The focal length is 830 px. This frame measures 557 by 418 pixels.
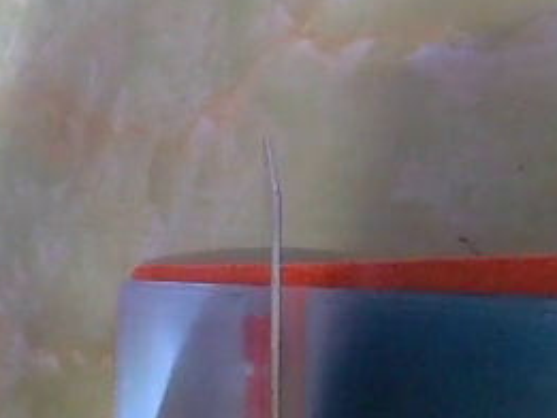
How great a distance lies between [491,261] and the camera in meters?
0.12

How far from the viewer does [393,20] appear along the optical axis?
0.14 metres

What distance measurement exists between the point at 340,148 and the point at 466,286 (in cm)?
4.2

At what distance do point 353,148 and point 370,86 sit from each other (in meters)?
0.01

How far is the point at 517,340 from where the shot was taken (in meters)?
0.11

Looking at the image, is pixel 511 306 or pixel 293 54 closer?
pixel 511 306

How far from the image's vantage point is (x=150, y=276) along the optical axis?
0.19m

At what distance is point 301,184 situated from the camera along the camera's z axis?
0.16 metres

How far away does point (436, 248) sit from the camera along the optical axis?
0.13 meters

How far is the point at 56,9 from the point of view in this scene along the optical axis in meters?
0.25

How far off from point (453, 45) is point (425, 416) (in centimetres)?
5.8

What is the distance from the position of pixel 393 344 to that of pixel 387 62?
50 mm

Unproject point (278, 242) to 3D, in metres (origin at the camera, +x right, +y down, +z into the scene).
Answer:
(0.000, 0.006, 0.159)

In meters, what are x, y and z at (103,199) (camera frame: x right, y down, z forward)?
(-0.046, -0.003, 0.219)

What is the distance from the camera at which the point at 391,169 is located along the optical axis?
0.466 feet

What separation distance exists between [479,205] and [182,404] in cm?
7.6

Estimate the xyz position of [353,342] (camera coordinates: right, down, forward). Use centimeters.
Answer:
(1.2, 2.1, 13.2)

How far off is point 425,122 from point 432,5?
0.78 inches

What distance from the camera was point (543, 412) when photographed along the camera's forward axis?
10.4 cm
